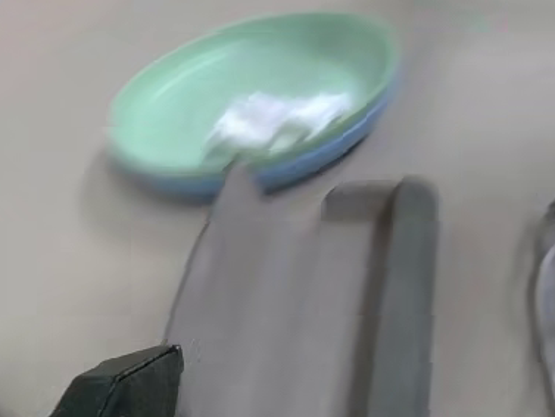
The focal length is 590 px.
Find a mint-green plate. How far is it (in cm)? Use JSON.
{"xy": [308, 55], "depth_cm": 42.3}
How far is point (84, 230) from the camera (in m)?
0.341
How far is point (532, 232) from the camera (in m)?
0.271
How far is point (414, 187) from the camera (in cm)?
27.0
